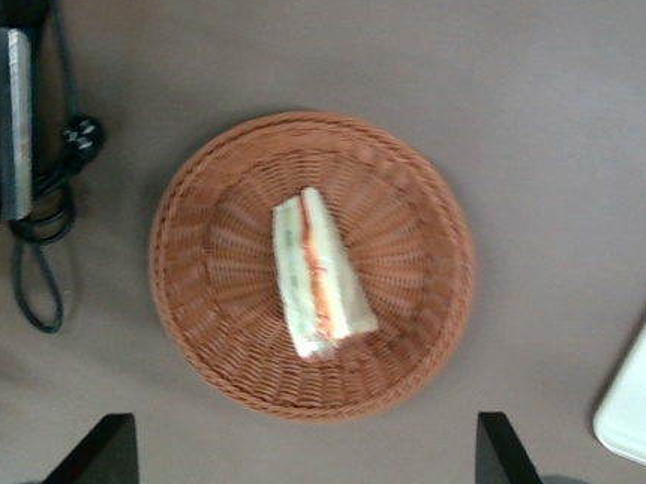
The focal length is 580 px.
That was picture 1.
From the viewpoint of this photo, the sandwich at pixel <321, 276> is 48.3 cm away.
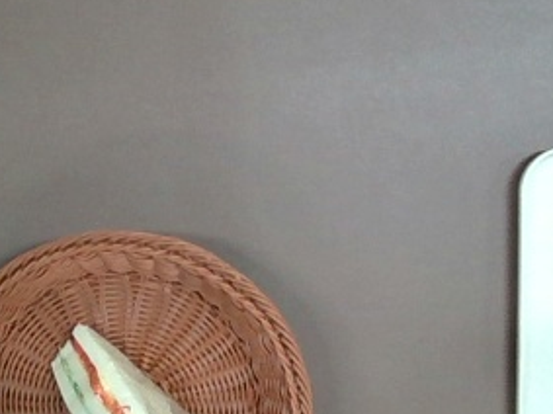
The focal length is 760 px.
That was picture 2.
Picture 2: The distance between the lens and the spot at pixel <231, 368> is 60.7 cm.
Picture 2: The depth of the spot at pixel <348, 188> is 62.6 cm.
